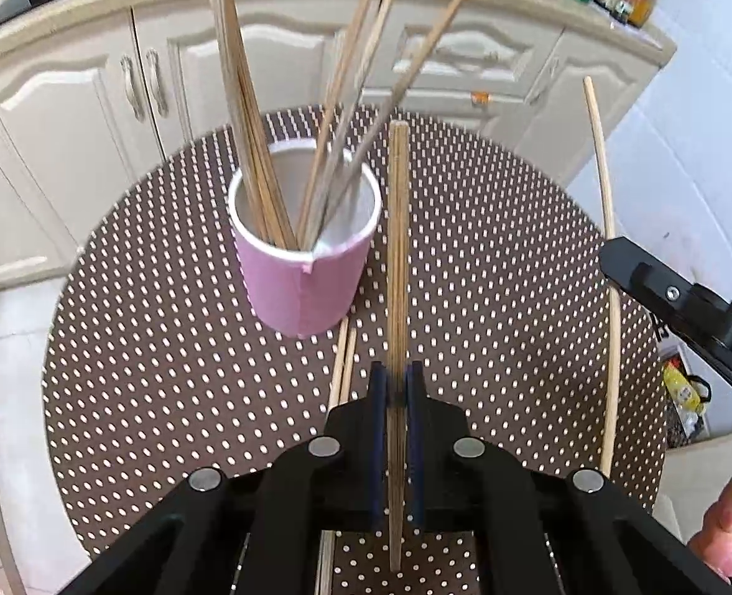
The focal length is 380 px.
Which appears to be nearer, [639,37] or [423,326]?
[423,326]

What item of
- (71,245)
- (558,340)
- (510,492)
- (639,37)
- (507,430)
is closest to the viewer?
(510,492)

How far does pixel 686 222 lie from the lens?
29.25 inches

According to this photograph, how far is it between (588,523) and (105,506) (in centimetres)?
29.2

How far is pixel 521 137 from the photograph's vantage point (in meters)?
0.898

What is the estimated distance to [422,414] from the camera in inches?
3.75

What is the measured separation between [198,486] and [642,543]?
91mm

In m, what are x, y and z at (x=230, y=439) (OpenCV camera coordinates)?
(-0.094, 0.098, 0.239)

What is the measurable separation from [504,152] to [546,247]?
0.130m

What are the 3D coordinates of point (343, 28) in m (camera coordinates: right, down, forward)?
(-0.046, -0.444, 0.525)

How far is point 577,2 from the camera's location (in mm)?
602

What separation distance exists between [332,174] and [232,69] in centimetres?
8.4

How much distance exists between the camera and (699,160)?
653 mm

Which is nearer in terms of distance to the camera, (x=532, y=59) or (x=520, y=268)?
(x=520, y=268)

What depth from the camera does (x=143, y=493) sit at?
209 mm

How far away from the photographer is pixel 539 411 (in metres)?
0.283

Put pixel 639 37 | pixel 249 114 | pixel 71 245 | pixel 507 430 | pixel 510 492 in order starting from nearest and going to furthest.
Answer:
pixel 510 492, pixel 249 114, pixel 507 430, pixel 639 37, pixel 71 245

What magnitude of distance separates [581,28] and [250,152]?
2.624ft

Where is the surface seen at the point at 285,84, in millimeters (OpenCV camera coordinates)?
(-153, -383, 609)

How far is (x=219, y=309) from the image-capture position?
10.83 inches

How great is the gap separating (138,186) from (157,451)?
9.25 inches

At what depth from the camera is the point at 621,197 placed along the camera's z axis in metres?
0.955
